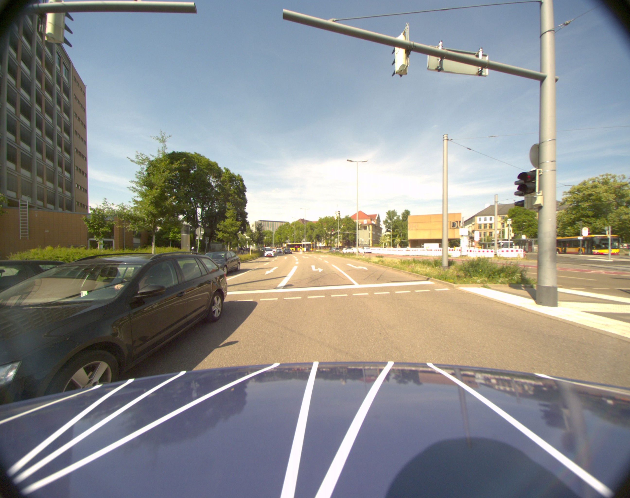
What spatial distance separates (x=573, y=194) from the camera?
61.4 m

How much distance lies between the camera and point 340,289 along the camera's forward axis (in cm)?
853

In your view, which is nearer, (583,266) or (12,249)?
(583,266)

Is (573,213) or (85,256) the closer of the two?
(85,256)

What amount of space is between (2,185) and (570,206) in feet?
390

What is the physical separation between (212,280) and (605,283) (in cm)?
1493

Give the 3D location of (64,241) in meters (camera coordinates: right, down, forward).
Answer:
(-25.54, -0.97, 22.45)

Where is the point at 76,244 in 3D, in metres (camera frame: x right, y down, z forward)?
(-24.85, -0.78, 22.98)

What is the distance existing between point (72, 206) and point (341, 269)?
5805 cm

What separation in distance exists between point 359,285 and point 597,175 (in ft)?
308

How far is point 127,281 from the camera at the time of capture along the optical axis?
306 centimetres

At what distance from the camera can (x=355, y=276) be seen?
11690 mm

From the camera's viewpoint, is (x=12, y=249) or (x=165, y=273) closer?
(x=165, y=273)

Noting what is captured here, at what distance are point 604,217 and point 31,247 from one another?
108577mm

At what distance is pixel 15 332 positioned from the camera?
80.3 inches

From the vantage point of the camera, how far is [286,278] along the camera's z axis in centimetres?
1183

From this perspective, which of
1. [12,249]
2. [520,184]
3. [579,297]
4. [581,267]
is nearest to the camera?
[520,184]

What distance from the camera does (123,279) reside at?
2.92 metres

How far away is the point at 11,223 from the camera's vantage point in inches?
805

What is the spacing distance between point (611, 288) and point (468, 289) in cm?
597

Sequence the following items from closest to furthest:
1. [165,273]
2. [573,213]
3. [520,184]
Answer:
1. [165,273]
2. [520,184]
3. [573,213]

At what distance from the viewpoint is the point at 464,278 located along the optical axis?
9.61 m

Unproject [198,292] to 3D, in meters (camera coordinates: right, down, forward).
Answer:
(-2.14, 0.74, 4.01)
